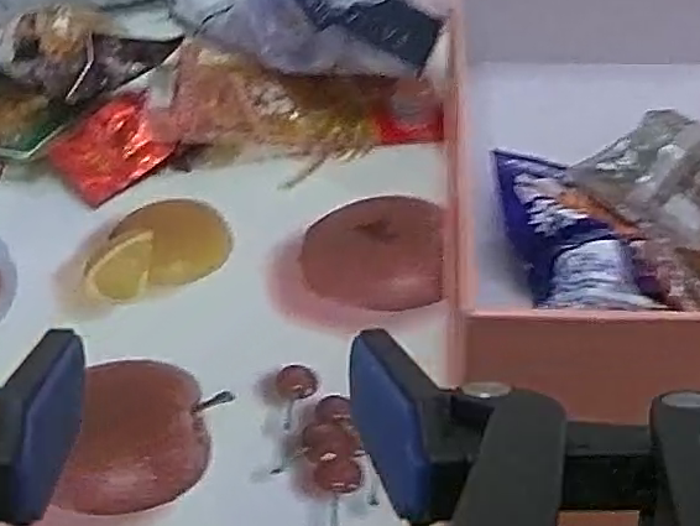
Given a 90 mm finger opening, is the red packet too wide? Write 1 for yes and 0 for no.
0
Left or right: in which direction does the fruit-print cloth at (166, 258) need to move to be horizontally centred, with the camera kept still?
Right.
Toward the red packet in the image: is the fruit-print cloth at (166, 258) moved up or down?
Up.
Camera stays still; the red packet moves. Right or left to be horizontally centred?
Right.
